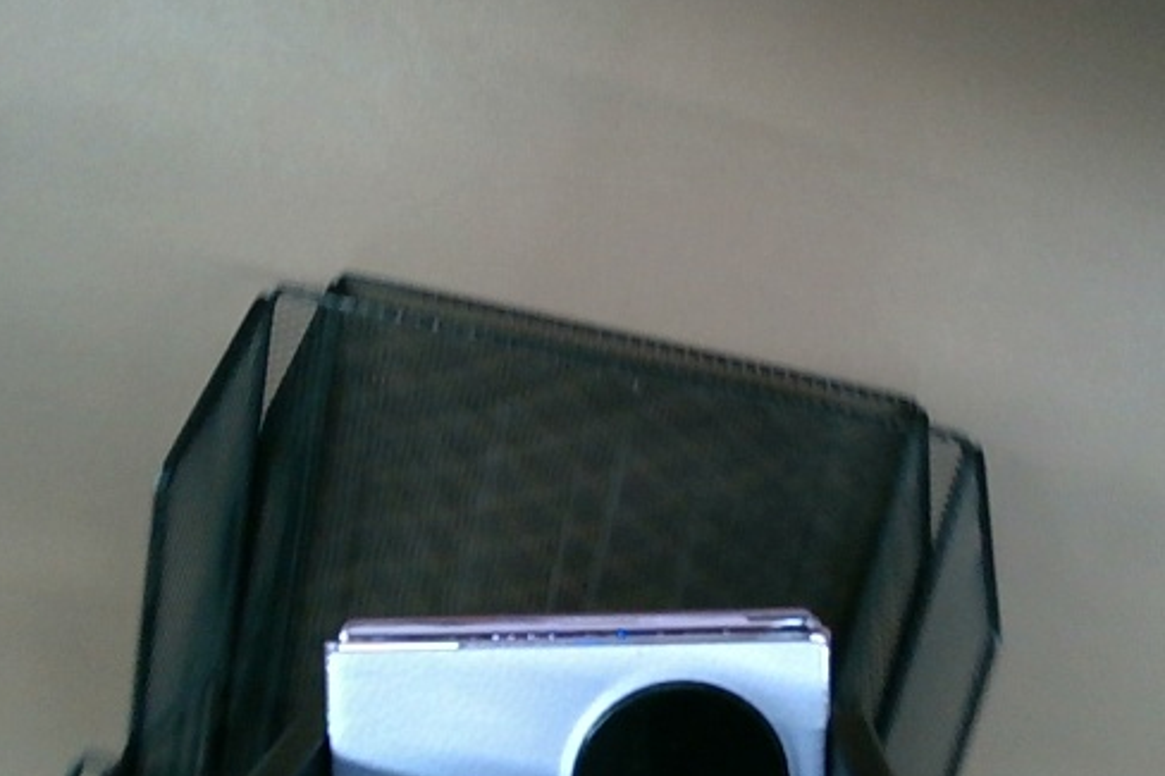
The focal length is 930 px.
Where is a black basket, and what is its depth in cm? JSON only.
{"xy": [397, 452], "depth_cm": 37.5}
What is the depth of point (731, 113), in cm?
35.7
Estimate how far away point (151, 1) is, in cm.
33.9
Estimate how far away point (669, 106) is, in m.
0.36
